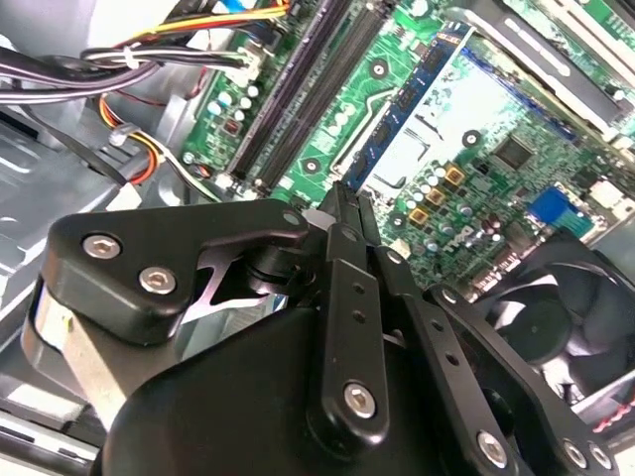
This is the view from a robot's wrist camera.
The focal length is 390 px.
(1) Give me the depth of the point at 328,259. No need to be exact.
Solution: 0.11 m
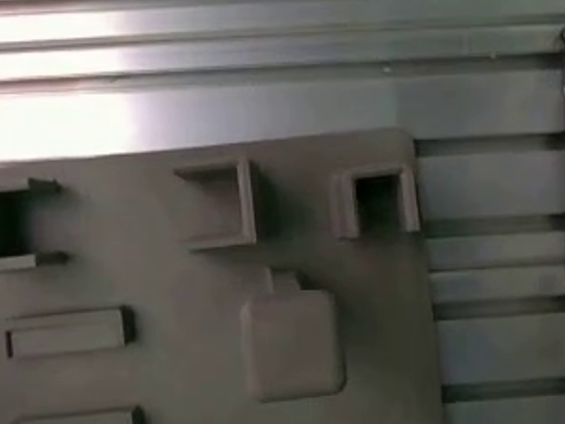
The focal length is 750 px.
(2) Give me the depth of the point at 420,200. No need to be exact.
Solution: 0.36 m
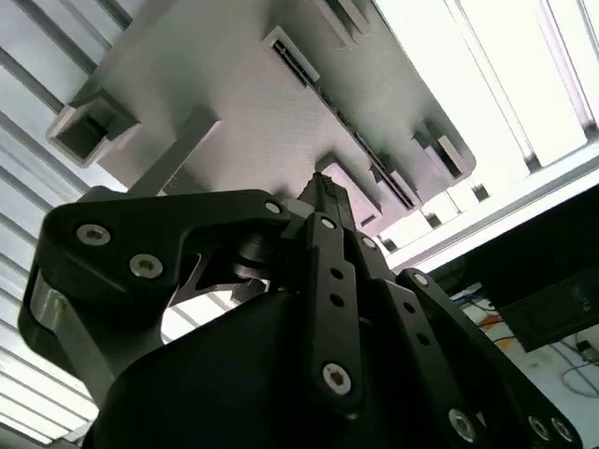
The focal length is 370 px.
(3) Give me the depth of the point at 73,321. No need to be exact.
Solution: 0.07 m
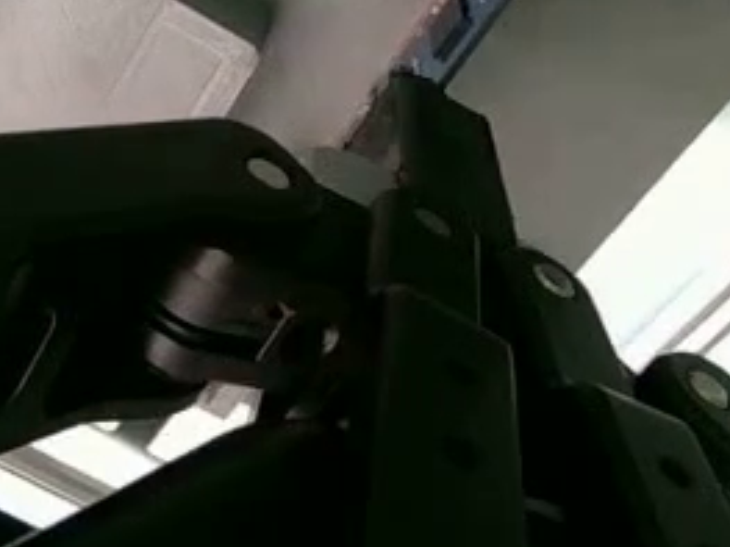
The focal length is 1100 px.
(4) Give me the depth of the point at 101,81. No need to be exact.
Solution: 0.19 m
